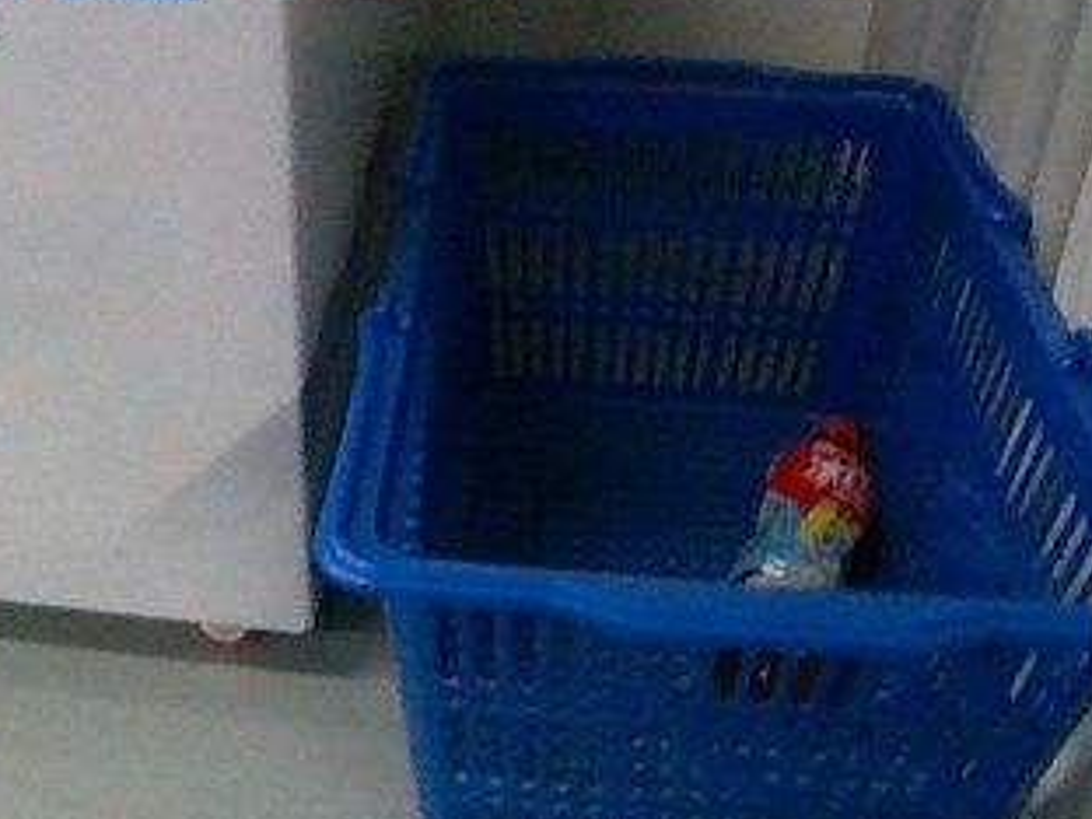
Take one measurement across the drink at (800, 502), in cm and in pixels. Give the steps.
Real size: about 5.9 cm
Endpoints: (765, 491), (865, 523)
Apparent size = sqrt((865 - 765)^2 + (523 - 491)^2) = 105 px
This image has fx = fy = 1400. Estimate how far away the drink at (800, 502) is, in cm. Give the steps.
Distance from the camera = focal length * real size / apparent size = 1400 * 5.9 / 105 = 78.7 cm
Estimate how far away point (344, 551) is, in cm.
57.0
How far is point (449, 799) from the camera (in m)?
0.66
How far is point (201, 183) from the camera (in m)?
0.62
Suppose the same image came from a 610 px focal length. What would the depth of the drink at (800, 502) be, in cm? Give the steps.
Distance from the camera = focal length * real size / apparent size = 610 * 5.9 / 105 = 34.3 cm
